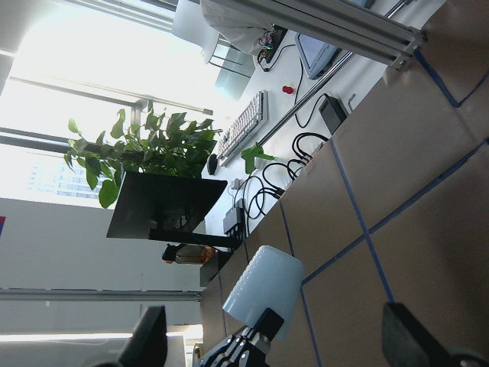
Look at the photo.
[INFO] fingertips → the cup at 263,287: 27.7 cm
